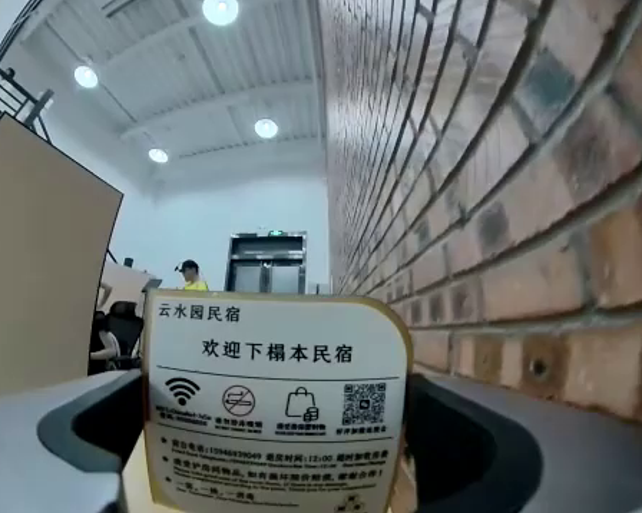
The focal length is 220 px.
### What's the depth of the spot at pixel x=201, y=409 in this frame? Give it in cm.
roughly 6.4 cm

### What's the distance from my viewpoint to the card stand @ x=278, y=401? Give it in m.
roughly 0.070 m

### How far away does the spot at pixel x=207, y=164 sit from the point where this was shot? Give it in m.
roughly 5.416 m

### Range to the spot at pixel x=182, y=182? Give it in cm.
roughly 523.5 cm

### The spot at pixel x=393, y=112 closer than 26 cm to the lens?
no

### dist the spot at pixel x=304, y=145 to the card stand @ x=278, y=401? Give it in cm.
roughly 632.3 cm

